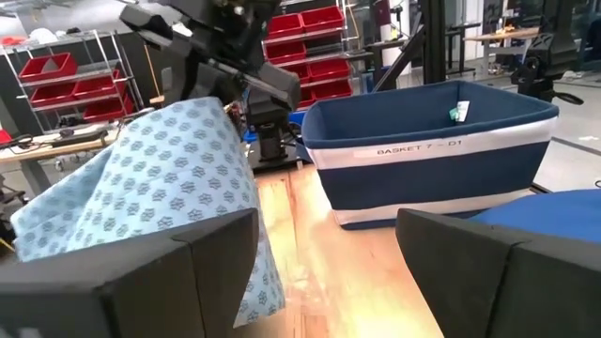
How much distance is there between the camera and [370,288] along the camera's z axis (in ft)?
1.014

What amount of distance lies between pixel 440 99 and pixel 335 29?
10.807ft

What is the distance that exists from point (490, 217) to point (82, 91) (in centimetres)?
450.8

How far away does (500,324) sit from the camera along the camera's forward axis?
61mm

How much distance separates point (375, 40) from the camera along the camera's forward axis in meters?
3.534

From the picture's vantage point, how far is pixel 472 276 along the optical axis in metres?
0.067

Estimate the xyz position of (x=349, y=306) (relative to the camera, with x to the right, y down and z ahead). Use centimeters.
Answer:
(4.5, 13.0, 29.2)

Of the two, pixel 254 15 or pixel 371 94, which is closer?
pixel 254 15

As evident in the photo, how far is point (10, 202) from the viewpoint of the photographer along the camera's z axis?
2.504 m

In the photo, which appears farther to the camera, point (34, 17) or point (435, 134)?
point (34, 17)

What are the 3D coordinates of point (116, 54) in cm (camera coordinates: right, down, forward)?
(-221.4, -138.8, 358.0)

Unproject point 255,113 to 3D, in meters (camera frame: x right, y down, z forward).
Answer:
(-0.093, -0.116, 0.604)

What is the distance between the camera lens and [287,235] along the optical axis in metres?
0.420

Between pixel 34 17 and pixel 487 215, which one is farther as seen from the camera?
pixel 34 17

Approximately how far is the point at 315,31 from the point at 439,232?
3781 millimetres

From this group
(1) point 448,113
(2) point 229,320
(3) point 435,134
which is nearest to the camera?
(2) point 229,320

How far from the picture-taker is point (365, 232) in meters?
0.401

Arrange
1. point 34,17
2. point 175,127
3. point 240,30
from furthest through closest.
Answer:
point 34,17
point 240,30
point 175,127

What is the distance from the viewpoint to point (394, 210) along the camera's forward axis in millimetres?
388

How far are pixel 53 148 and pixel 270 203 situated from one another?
1.908m

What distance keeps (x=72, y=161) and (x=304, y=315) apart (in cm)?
423.4

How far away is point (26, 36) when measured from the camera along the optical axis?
3432 mm

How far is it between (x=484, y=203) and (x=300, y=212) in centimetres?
24.9
